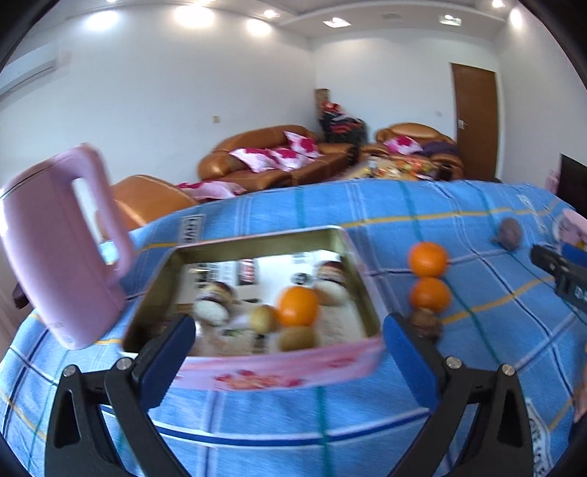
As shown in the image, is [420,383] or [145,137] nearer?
[420,383]

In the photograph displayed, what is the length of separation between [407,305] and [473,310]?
0.076 metres

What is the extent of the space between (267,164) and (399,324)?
2168 millimetres

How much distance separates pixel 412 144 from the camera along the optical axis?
2774 mm

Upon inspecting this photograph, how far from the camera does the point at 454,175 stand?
2.379m

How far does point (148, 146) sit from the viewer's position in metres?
1.741

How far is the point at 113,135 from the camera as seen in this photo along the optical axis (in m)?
1.402

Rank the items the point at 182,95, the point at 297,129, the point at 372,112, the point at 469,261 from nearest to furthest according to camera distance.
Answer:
the point at 469,261 → the point at 182,95 → the point at 297,129 → the point at 372,112

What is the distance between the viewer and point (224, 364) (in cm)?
11.9

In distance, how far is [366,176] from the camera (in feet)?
5.340

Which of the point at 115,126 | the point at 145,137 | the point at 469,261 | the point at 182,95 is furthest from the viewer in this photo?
the point at 182,95

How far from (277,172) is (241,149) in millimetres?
538

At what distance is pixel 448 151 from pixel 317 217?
3376mm

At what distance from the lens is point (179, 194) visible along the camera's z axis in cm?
93.2

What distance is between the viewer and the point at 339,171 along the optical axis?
2858 mm

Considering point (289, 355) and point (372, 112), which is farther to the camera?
point (372, 112)

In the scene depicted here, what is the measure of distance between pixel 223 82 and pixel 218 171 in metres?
1.260

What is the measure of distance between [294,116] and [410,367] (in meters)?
3.911

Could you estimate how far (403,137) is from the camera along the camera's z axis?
9.514 ft

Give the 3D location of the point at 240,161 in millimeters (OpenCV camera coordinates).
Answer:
(-539, -799, 2187)

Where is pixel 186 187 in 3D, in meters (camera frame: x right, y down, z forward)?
(-0.724, -0.356, 1.397)

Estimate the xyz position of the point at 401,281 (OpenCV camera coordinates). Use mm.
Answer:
(117, 45, 221)

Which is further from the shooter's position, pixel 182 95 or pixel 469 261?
pixel 182 95
